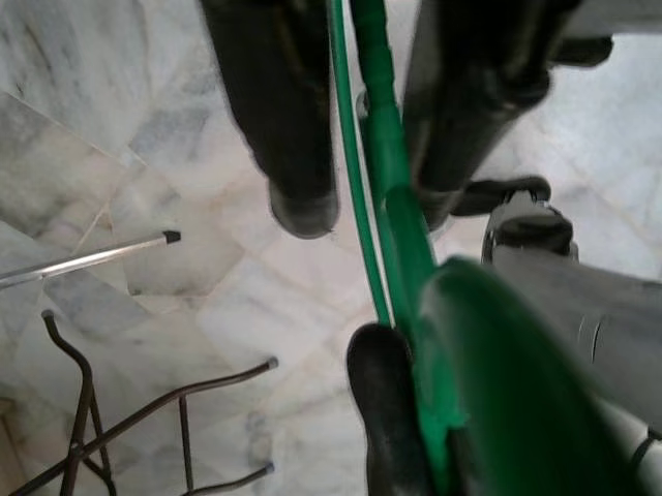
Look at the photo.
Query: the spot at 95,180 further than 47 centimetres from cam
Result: yes
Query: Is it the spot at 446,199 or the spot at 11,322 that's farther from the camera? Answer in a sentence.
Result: Between the spot at 446,199 and the spot at 11,322, the greater distance from the camera belongs to the spot at 11,322.
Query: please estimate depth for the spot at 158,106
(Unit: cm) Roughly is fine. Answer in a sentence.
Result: The distance between the lens and the spot at 158,106 is 77 centimetres.
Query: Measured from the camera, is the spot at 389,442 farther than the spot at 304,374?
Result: no
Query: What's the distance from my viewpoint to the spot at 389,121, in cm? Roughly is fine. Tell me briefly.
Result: The depth at the spot at 389,121 is 8 centimetres.
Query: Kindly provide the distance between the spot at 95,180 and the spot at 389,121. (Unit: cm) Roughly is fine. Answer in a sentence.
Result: The spot at 95,180 and the spot at 389,121 sit about 93 centimetres from each other.
